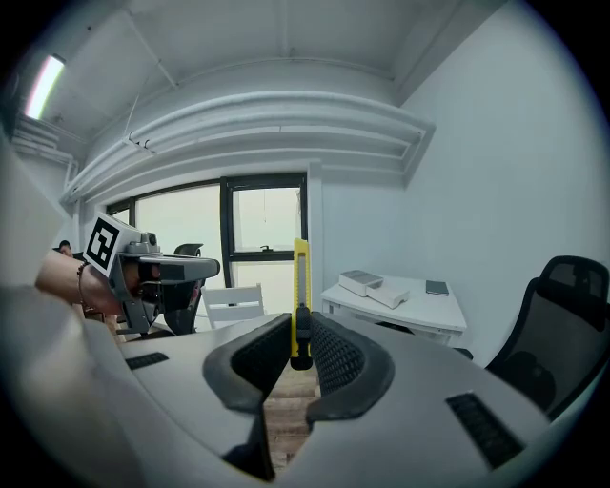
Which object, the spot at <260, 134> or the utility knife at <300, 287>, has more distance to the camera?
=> The spot at <260, 134>
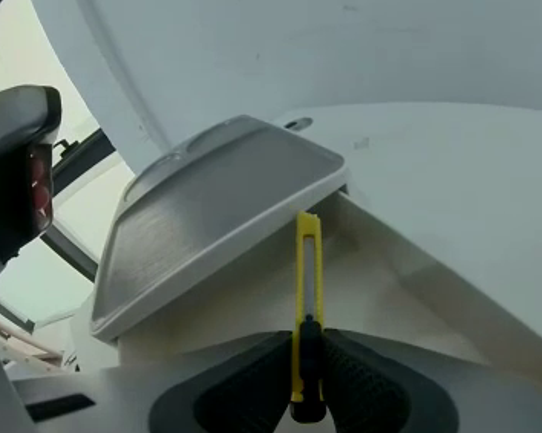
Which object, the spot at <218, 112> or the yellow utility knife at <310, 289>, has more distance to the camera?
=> The spot at <218, 112>
